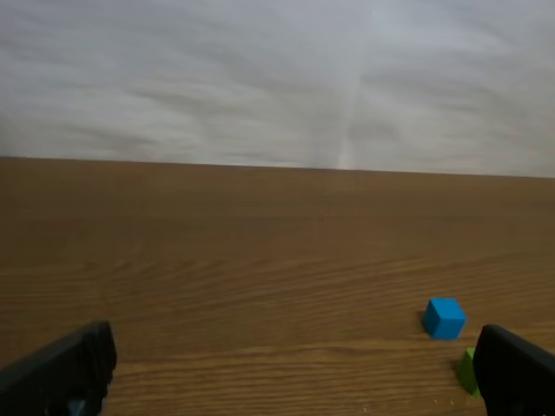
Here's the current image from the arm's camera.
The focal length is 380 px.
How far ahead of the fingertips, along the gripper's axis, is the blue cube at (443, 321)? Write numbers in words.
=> Twenty centimetres
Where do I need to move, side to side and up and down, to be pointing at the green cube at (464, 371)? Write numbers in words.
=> Fourteen centimetres right and nineteen centimetres down
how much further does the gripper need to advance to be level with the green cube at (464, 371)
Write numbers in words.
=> Sixteen centimetres
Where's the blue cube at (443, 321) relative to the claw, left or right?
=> Right
